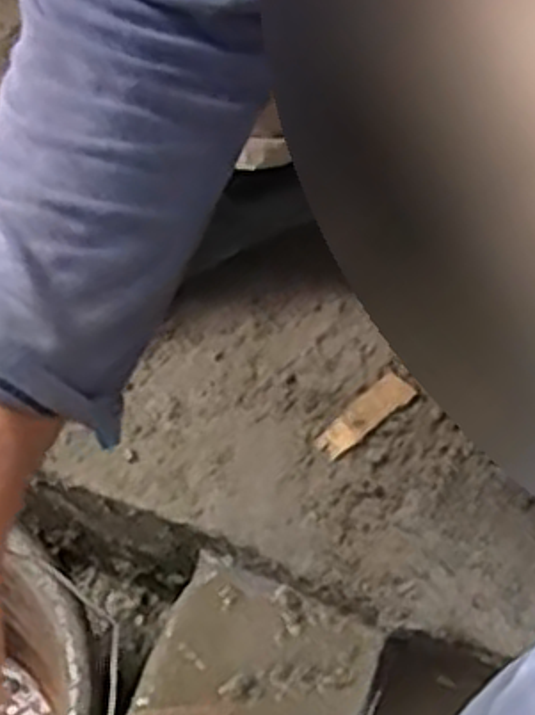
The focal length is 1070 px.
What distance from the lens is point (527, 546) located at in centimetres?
54.2

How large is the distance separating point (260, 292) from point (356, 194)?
0.959ft

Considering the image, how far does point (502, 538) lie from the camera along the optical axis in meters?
0.54

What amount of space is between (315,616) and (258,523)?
0.06 metres

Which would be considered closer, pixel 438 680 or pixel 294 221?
pixel 294 221

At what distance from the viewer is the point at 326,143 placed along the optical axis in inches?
12.75

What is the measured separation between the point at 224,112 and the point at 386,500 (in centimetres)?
24.6

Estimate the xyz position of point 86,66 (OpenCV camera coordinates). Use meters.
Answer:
(-0.062, -0.100, 0.364)

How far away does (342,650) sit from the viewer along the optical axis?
551mm

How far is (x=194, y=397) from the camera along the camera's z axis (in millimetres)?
586

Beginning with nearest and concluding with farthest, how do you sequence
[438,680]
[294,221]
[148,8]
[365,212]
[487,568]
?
[365,212], [148,8], [487,568], [294,221], [438,680]

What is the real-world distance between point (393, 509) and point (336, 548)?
0.116ft

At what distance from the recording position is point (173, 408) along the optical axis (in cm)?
58.4

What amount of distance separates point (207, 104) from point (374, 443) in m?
0.25

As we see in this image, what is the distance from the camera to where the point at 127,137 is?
1.199ft

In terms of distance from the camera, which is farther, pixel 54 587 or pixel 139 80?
pixel 54 587

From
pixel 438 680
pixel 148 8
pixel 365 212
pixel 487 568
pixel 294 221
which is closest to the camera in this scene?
pixel 365 212

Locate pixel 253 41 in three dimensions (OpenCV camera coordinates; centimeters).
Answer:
(-0.5, -11.4, 38.0)

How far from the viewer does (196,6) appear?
36.0 cm

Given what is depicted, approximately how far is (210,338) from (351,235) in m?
0.28

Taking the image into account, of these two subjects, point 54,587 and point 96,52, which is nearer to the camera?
point 96,52

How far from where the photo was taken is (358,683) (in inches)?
21.44

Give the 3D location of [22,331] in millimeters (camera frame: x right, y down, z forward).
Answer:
(-83, -9, 370)
